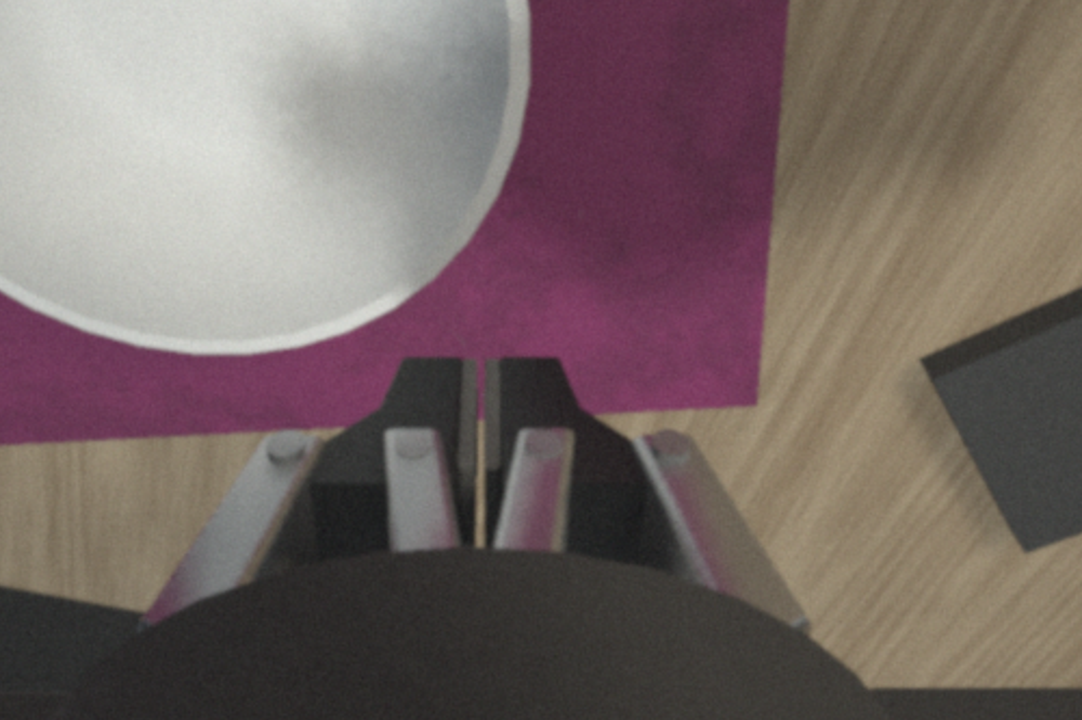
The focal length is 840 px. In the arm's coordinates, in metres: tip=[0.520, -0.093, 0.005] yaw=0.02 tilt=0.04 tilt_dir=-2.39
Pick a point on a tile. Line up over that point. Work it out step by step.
Tile: pixel (1080, 401)
Spot straight below the gripper: (494, 212)
Error right in the image ~ 0.132 m
Error up in the image ~ -0.041 m
Image right, in the arm's axes = (cos(yaw), sin(yaw)) = (cos(0.02), sin(0.02)) = (1.000, 0.020)
Image up, in the arm's axes = (-sin(yaw), cos(yaw)) = (-0.020, 1.000)
Move = error right * image right + error up * image up = 0.132 * (1.000, 0.020) + (-0.041) * (-0.020, 1.000) = (0.133, -0.038) m
Goal = tip + move = (0.520, -0.093) + (0.133, -0.038) = (0.653, -0.131) m
Length of the move = sqrt(0.133**2 + (-0.038)**2) = 0.138 m
Lined up before the move (within 0.02 m)? 0.138 >= 0.02, so no
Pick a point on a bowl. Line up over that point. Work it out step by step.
Bowl: pixel (163, 16)
Spot straight below the gripper: (494, 212)
Error right in the image ~ -0.060 m
Error up in the image ~ 0.041 m
Image right, in the arm's axes = (cos(yaw), sin(yaw)) = (cos(0.02), sin(0.02)) = (1.000, 0.020)
Image up, in the arm's axes = (-sin(yaw), cos(yaw)) = (-0.020, 1.000)
Move = error right * image right + error up * image up = -0.060 * (1.000, 0.020) + 0.041 * (-0.020, 1.000) = (-0.061, 0.040) m
Goal = tip + move = (0.520, -0.093) + (-0.061, 0.040) = (0.459, -0.053) m
Length of the move = sqrt((-0.061)**2 + 0.040**2) = 0.073 m
Lined up before the move (within 0.02 m)? 0.073 >= 0.02, so no
